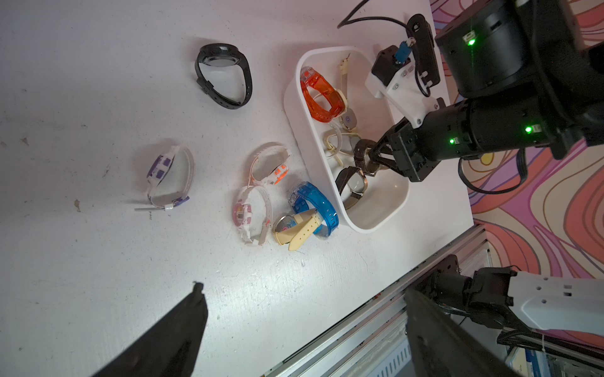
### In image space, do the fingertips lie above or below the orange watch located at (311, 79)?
Below.

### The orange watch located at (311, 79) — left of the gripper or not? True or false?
False.

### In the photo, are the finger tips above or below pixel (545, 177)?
Below.

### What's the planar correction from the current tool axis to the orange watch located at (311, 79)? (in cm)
1.3 cm to the right / 7.9 cm up.

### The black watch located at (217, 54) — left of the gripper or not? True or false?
True.

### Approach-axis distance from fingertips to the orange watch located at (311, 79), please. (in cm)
27.4 cm.

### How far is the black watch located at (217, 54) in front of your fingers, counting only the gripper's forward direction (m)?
0.213 m.

